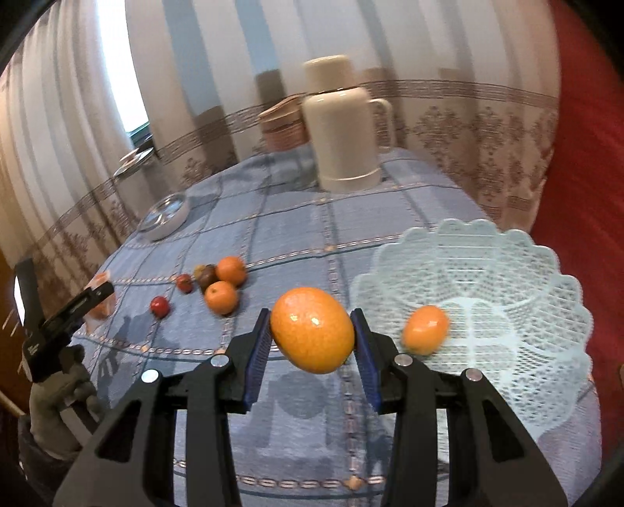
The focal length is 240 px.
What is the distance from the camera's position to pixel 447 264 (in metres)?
0.217

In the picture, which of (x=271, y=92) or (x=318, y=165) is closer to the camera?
(x=318, y=165)

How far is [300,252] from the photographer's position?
1.032 feet

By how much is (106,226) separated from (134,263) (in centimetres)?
44.6

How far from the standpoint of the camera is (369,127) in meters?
0.355

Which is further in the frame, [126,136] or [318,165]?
[126,136]

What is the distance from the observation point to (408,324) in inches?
6.87

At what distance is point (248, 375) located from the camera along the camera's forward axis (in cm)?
7.3

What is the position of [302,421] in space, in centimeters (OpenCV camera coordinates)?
(-0.5, 13.3, 15.9)

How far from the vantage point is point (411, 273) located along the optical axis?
21.6 centimetres

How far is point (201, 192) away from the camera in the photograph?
0.564m

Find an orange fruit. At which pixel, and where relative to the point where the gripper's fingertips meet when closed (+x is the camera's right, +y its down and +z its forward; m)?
(425, 329), offset (0.088, 0.020, 0.034)

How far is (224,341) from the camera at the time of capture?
0.780ft

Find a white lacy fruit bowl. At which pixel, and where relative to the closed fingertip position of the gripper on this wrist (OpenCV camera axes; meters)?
(506, 281), offset (0.199, -0.010, 0.053)

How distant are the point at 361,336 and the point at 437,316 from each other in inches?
4.20

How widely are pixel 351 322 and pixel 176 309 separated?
279 mm

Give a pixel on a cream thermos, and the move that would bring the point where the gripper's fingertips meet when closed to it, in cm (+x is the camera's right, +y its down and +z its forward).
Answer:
(343,137), offset (5.5, -23.0, 22.8)

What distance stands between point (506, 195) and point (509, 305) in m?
0.693

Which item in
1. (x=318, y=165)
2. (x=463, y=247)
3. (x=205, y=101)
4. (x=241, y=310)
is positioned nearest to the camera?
(x=463, y=247)

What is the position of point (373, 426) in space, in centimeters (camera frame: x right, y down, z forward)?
(4.9, 12.9, 14.3)
